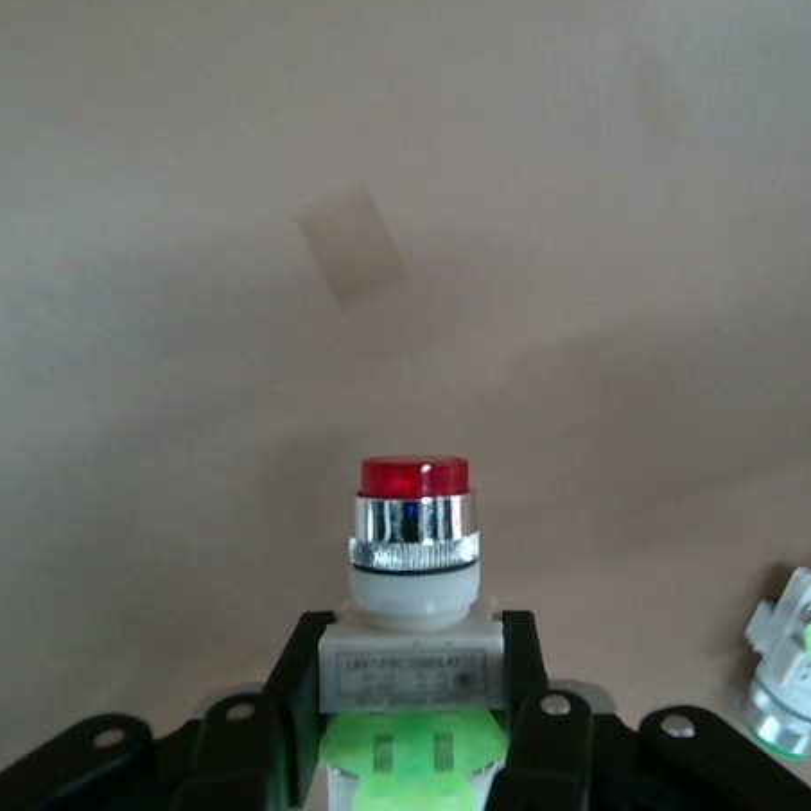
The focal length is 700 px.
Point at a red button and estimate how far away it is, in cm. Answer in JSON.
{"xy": [397, 478], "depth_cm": 14.8}
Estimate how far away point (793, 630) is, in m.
0.23
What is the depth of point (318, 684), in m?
0.14
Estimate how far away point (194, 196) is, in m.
0.20
